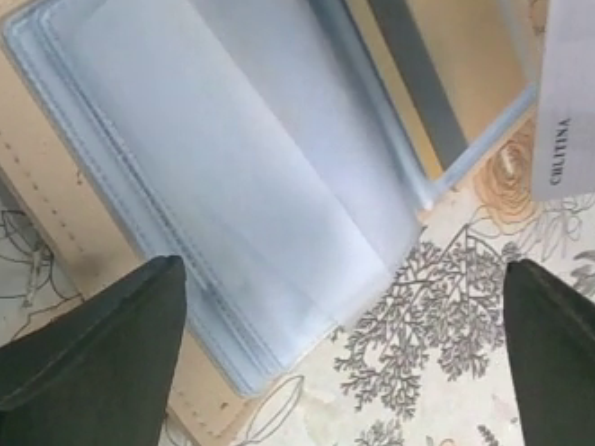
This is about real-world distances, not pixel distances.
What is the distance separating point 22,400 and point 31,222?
77 millimetres

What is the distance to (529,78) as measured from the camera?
0.237m

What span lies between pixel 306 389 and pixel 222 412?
30 mm

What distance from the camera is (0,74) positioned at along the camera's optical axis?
0.471 feet

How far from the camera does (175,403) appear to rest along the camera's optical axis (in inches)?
6.62

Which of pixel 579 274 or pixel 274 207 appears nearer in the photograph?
pixel 274 207

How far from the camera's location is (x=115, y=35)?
15.3 centimetres

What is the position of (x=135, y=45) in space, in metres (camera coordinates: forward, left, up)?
(0.155, 0.032, 0.036)

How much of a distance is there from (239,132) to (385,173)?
4.4 cm

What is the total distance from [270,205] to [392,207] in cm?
3.6

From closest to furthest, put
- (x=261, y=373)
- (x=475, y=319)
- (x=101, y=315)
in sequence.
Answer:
(x=101, y=315)
(x=261, y=373)
(x=475, y=319)

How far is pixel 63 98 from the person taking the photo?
0.491ft

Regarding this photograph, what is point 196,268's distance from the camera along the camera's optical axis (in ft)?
0.551

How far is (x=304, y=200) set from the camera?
0.184 meters

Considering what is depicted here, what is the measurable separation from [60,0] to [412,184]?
0.331ft

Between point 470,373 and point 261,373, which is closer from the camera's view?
point 261,373

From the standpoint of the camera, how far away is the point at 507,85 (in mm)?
229

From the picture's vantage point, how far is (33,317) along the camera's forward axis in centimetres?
15.6

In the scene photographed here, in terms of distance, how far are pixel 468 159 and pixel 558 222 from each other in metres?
0.061

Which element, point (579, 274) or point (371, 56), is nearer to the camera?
point (371, 56)

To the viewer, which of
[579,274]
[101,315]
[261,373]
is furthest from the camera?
[579,274]

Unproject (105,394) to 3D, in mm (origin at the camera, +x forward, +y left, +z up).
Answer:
(105, 25, -22)

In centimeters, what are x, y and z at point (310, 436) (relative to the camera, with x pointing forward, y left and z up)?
(20.1, -0.4, -5.4)
